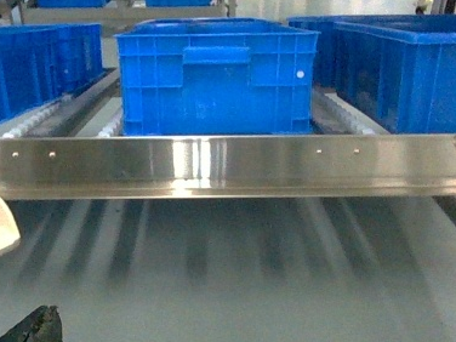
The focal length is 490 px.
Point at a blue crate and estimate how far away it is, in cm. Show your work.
Pixel: (197, 77)
Endpoints: (121, 77), (311, 77)
Apparent size = 311 - 121 = 190 px
Physical size ≈ 28.7 cm
Depth = focal length · physical size / apparent size = 490 · 28.7 / 190 = 74.0 cm
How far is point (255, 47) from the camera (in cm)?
72.4
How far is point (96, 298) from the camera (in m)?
0.983
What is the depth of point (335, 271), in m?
1.032
